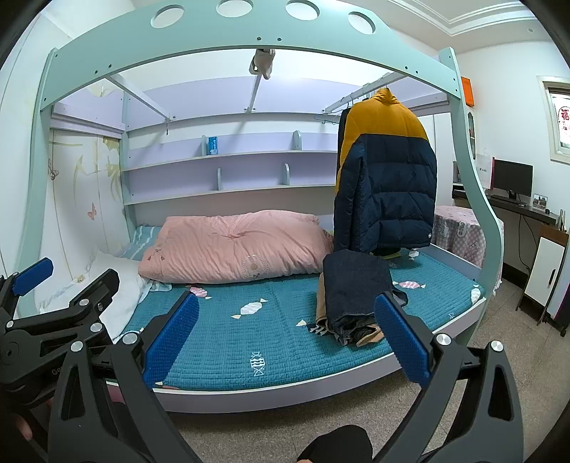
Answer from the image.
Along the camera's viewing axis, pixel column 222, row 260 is 97 cm out.
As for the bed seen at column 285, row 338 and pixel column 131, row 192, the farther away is pixel column 131, row 192.
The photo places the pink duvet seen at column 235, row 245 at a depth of 102 cm.
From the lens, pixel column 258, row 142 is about 144 cm away.
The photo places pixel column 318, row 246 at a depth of 103 cm.
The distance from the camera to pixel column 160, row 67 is 109 cm.
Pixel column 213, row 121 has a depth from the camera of 135 cm.
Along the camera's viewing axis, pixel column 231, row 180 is 145 cm out.
